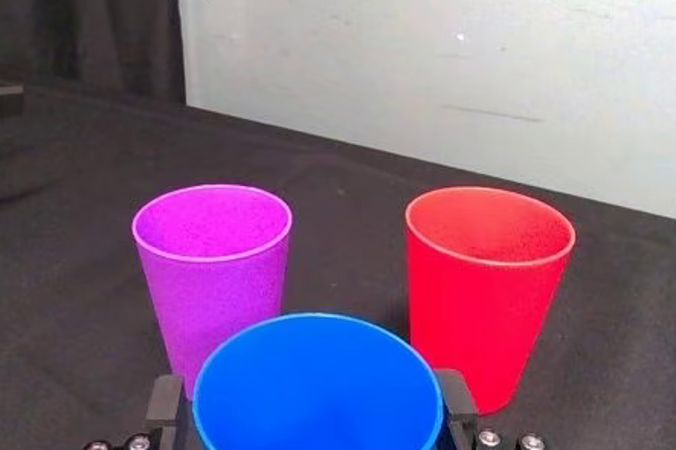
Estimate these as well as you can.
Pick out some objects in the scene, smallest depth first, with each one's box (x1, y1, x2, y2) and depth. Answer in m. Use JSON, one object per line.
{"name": "red plastic cup", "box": [406, 186, 575, 415], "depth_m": 0.208}
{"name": "purple plastic cup", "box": [133, 185, 293, 398], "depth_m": 0.215}

